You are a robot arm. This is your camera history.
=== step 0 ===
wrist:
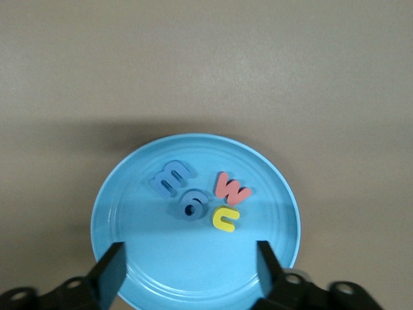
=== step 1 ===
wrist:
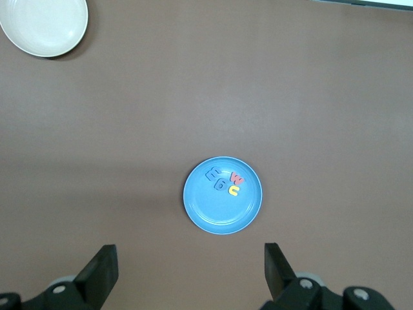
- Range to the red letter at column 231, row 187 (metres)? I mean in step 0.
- about 0.240 metres
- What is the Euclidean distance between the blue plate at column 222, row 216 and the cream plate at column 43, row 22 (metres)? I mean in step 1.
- about 0.642 metres
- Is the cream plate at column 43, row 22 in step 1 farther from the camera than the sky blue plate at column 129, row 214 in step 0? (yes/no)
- yes
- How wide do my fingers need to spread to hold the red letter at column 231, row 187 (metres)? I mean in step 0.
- about 0.022 metres
